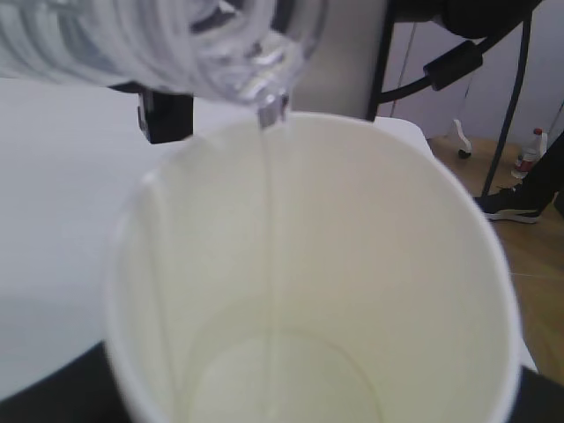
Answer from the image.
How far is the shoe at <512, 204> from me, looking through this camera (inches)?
The shoe at <512, 204> sits about 73.4 in away.
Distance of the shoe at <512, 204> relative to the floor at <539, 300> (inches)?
It's about 20.4 in.
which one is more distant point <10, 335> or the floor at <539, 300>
The floor at <539, 300> is more distant.
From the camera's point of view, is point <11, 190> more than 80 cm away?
no
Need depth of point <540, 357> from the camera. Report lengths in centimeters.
About 128.3 cm.
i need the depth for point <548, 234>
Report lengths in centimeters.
I'd say 178.0 cm.
